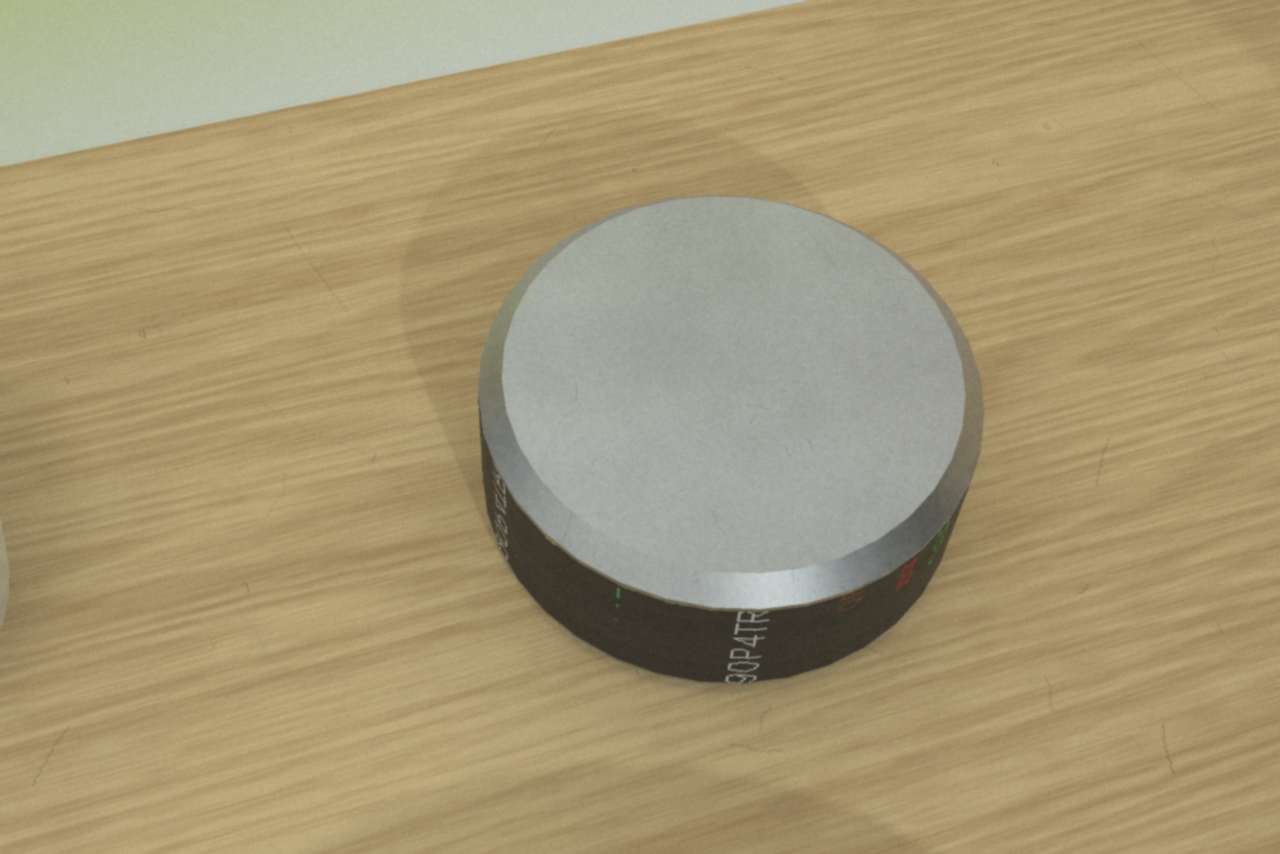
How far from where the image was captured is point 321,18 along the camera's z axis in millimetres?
382

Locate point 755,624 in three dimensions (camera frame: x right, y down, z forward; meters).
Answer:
(0.018, 0.031, 0.270)

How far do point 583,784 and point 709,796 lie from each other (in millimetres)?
21

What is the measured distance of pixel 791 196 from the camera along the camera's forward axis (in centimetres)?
35.5

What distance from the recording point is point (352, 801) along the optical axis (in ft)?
0.912

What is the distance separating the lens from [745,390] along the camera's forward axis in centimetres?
28.4

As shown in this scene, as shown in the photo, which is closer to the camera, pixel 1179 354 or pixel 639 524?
pixel 639 524

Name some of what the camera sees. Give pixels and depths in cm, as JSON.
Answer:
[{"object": "can", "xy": [726, 437], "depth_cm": 27.9}]

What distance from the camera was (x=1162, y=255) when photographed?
0.351 meters

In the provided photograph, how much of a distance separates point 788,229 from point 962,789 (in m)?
0.100

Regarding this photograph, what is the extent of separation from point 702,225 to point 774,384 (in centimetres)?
3.6

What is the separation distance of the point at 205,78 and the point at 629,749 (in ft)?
0.587

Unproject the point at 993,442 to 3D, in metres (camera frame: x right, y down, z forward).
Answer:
(0.066, 0.003, 0.323)

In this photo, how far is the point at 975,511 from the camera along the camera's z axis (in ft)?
1.031

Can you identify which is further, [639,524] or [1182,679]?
[1182,679]

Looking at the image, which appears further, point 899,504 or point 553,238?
point 553,238

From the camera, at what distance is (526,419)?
0.279 meters

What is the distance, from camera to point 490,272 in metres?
0.341
